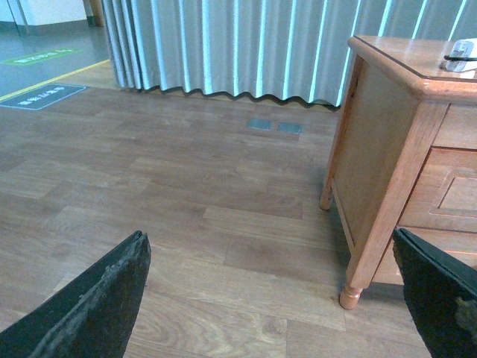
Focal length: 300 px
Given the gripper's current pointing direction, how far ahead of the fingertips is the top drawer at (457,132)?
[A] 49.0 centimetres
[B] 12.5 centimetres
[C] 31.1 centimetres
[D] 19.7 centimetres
C
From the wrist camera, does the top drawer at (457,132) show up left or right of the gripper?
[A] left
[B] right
B
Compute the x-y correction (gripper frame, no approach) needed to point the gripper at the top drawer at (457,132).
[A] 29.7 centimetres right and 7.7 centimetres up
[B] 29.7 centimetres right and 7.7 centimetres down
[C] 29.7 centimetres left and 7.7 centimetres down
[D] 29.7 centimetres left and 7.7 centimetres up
B
